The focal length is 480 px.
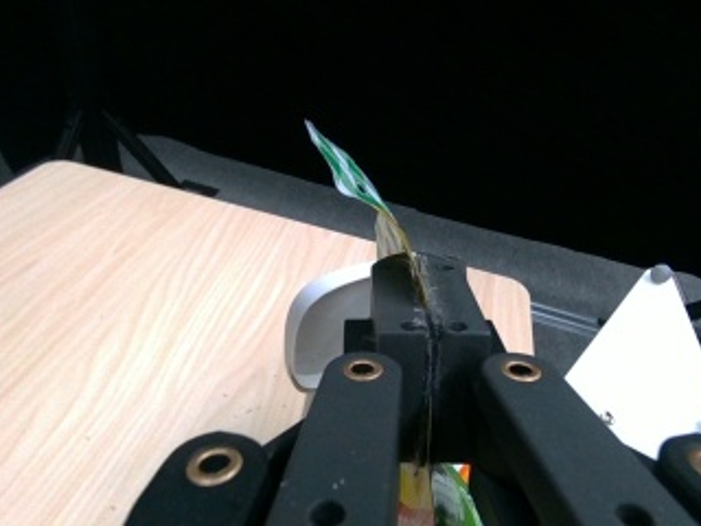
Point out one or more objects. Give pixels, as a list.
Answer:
- thin bag strip (360, 191)

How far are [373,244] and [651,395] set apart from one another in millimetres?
431

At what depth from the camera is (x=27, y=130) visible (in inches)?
55.65

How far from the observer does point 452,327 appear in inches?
3.32

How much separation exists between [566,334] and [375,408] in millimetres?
1504

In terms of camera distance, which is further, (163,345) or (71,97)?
(71,97)

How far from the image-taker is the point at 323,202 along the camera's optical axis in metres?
1.67

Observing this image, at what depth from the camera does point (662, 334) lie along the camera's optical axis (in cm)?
14.6

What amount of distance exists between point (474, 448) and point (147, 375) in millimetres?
359

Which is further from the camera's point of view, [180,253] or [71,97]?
[71,97]

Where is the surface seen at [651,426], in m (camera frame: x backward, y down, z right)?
(-0.133, 0.047, 0.087)

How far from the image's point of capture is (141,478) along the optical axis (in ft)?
1.06

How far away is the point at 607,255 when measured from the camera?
4.633ft

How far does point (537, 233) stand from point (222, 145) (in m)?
1.02

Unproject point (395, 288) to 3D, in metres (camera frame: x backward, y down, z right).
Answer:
(-0.103, 0.005, 0.010)

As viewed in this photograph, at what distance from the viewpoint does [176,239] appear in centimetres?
51.4

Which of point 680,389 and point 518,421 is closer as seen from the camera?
point 518,421

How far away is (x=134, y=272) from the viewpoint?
470 millimetres
